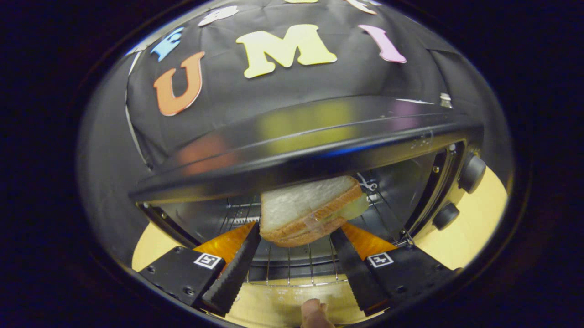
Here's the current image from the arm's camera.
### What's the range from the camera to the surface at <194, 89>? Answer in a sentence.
The surface at <194, 89> is at a depth of 40.4 centimetres.

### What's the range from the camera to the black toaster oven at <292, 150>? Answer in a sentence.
The black toaster oven at <292, 150> is at a depth of 5.0 centimetres.

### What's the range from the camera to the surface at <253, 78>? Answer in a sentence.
The surface at <253, 78> is at a depth of 41.5 centimetres.

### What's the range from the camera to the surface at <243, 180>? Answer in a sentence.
The surface at <243, 180> is at a depth of 5.1 centimetres.

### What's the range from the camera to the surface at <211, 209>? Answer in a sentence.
The surface at <211, 209> is at a depth of 18.0 centimetres.

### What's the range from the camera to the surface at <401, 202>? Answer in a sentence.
The surface at <401, 202> is at a depth of 13.4 centimetres.

